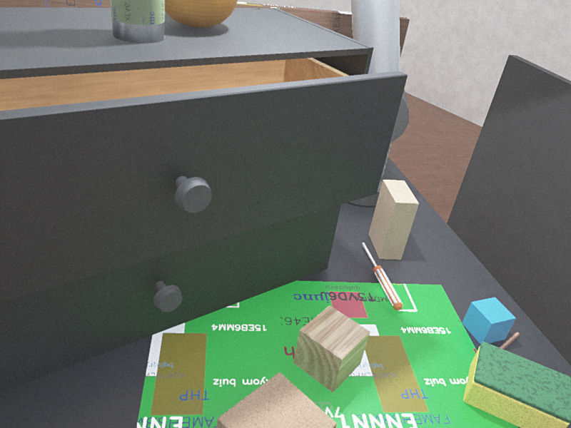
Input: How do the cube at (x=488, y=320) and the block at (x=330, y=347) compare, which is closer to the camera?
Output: the block
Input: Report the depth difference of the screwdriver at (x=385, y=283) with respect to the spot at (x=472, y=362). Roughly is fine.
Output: roughly 92 millimetres
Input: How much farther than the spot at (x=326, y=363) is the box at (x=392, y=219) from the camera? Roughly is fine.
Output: roughly 178 millimetres
